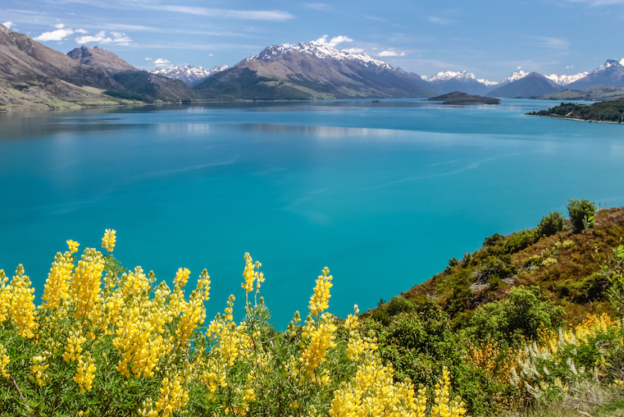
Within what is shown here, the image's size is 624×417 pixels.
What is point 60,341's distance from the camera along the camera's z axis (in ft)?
11.2

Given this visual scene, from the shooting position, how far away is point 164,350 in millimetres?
3737

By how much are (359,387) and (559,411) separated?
5.08 metres

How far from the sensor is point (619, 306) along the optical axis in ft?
23.3

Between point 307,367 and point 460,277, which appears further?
point 460,277

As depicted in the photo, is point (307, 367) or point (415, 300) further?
point (415, 300)

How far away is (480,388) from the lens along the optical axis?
1116 centimetres

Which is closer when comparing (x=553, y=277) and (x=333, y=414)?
(x=333, y=414)

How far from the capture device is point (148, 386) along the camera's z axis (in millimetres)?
3463

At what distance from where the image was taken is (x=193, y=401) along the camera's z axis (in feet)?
12.5

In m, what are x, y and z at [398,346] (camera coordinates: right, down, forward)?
(2.72, 4.54, 14.76)

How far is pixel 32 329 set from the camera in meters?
3.53

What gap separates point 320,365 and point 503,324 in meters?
16.7

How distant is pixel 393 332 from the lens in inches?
638

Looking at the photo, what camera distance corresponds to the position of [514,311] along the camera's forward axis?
19331 mm

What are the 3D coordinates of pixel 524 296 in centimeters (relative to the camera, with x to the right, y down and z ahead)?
(849, 369, 1935)

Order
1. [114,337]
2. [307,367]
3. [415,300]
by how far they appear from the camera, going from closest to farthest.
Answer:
[114,337], [307,367], [415,300]

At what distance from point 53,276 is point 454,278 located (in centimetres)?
2855

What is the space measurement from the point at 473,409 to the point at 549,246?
83.4 ft

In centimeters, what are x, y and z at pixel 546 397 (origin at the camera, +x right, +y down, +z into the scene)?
(453, 375, 921)

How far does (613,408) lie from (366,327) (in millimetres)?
8825

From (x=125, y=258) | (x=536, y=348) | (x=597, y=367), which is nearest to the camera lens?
(x=597, y=367)

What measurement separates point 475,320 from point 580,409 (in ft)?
44.9
